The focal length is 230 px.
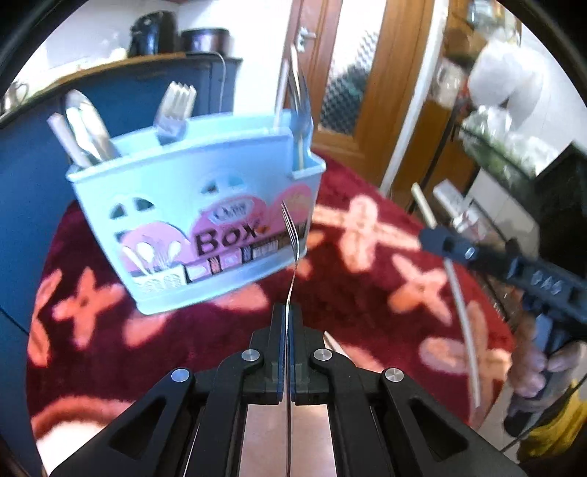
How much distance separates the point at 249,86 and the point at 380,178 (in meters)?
1.164

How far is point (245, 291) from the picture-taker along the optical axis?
0.203 m

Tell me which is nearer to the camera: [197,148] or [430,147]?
[197,148]

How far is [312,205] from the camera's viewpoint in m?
0.205

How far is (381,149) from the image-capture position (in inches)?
55.16

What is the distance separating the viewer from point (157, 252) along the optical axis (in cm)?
13.8

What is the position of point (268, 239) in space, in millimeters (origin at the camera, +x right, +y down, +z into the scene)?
(-18, -10, 194)

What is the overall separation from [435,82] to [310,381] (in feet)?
4.982

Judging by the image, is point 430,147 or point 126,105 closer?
point 126,105

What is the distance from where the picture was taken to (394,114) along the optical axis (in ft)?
3.933

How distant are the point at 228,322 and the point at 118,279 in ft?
0.450

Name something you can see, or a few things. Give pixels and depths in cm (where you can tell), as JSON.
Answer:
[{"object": "thin steel fork", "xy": [291, 235]}, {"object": "pale blue plastic box", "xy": [191, 205], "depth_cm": 13.0}]

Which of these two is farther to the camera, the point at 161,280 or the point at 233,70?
the point at 233,70

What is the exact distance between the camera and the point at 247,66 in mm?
1094

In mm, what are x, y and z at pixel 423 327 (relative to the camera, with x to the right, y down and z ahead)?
(136, 78, 192)

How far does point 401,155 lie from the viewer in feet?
4.389

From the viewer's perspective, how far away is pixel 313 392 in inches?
2.57

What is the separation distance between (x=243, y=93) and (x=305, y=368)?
1637 millimetres
